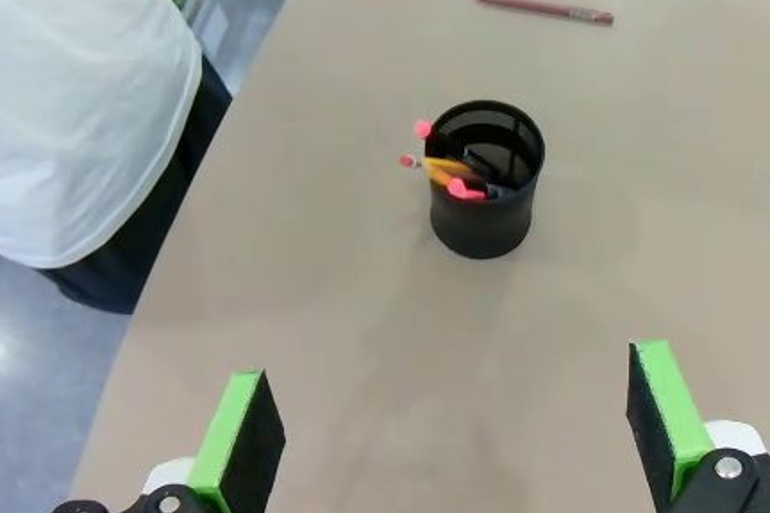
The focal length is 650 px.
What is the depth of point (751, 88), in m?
0.584
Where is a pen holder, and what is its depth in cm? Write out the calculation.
Location: (488, 134)
Edges: (485, 100), (485, 258)
Span in pixels = 258 − 100 = 158 px
Physical span ≈ 12.2 cm
Distance = focal length × physical span ÷ span in pixels = 650 × 12.2 ÷ 158 = 50.2 cm
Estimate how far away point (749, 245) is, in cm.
50.8
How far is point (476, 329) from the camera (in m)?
0.483
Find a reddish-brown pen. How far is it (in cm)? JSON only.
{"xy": [576, 13], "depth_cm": 62.3}
